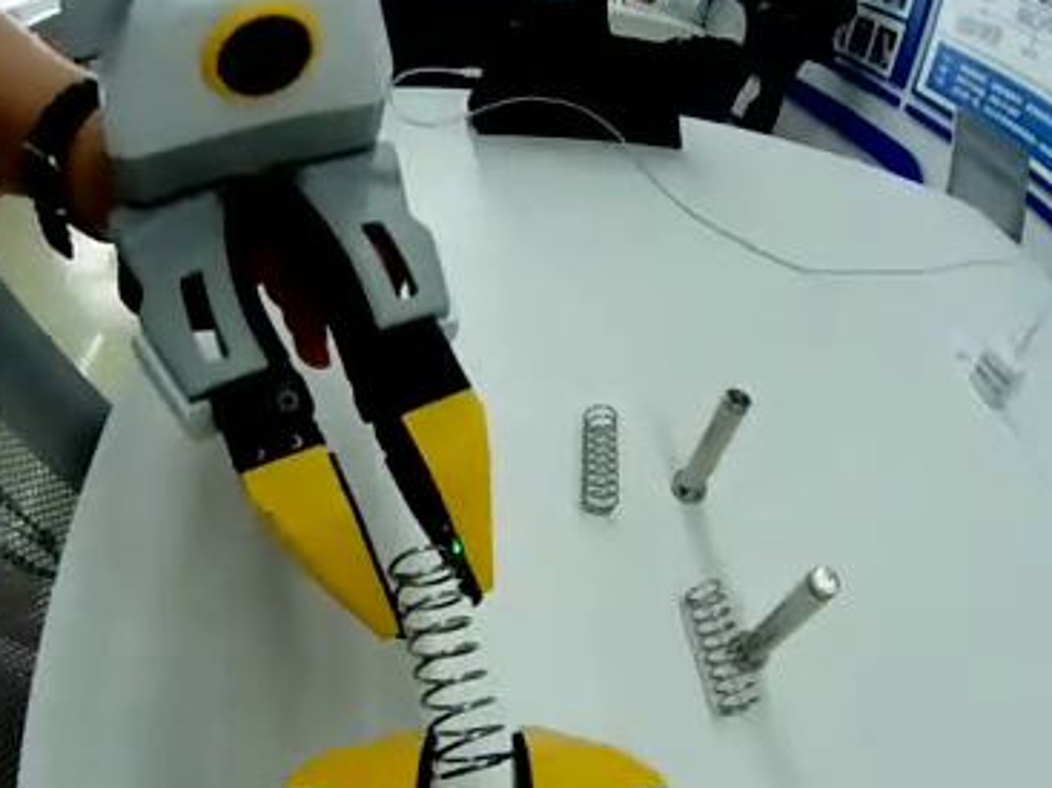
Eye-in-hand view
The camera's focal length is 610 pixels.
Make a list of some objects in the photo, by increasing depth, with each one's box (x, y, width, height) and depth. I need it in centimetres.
- black wristband: [23, 77, 77, 181]; 15.9 cm
- silver metal rod: [734, 567, 106, 104]; 16.4 cm
- silver metal rod: [671, 387, 80, 114]; 24.8 cm
- black laptop: [470, 0, 212, 149]; 50.3 cm

